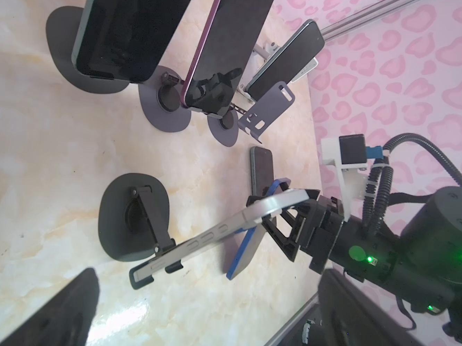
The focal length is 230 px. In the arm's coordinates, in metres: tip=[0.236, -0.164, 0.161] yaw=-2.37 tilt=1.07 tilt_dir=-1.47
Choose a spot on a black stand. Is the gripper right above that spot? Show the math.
Black stand: at (62, 23)
Going straight down, the gripper lands at: (63, 253)
Offset right in the picture ≈ -0.032 m
Offset up in the picture ≈ 0.189 m
Picture right, in the arm's axes = (cos(yaw), sin(yaw)) = (cos(-2.37), sin(-2.37)) = (-0.717, -0.697)
Picture up, in the arm's axes = (-sin(yaw), cos(yaw)) = (0.697, -0.717)
Move = offset right · picture right + offset up · picture up = -0.032 · (-0.717, -0.697) + 0.189 · (0.697, -0.717) = (0.155, -0.113) m
New position = tip + move = (0.236, -0.164) + (0.155, -0.113) = (0.391, -0.277) m
Distance to move = √(0.155² + (-0.113)²) = 0.192 m
Lined up (within 0.02 m)? 0.192 ≥ 0.02, so no
